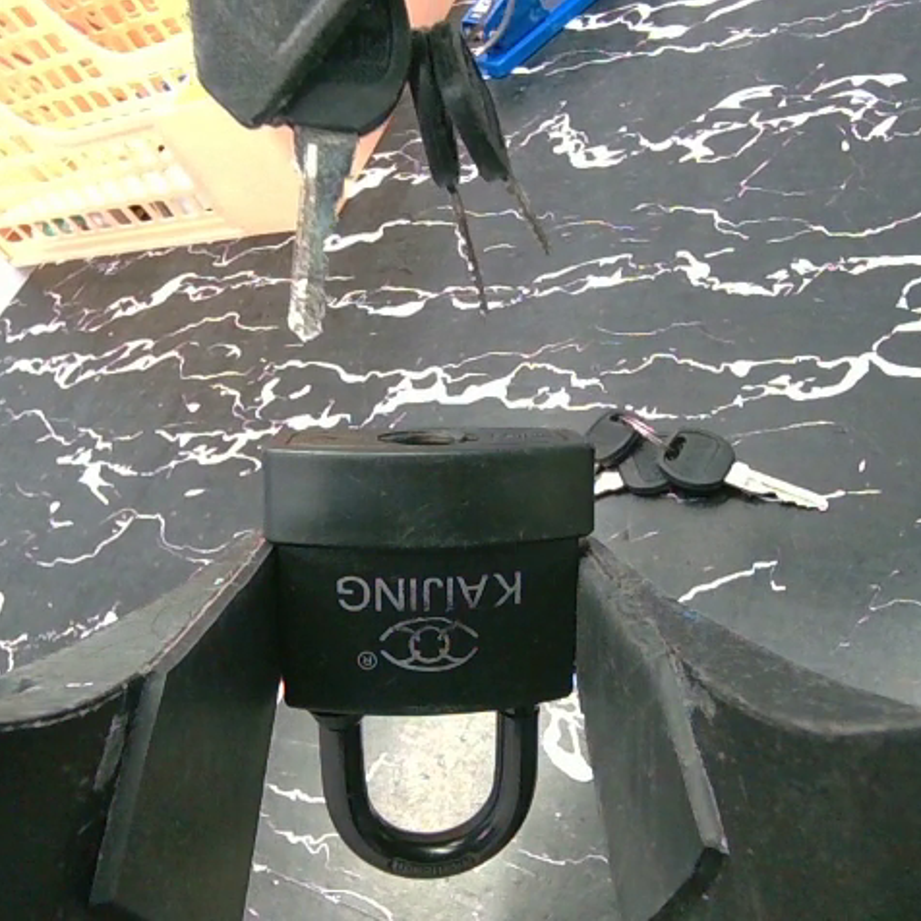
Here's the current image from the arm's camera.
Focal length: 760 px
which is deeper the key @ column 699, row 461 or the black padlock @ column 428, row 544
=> key
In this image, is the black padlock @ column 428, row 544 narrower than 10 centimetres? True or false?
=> true
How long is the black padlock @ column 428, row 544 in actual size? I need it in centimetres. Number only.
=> 8.8
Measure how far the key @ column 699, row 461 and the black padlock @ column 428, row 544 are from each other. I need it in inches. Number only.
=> 6.2
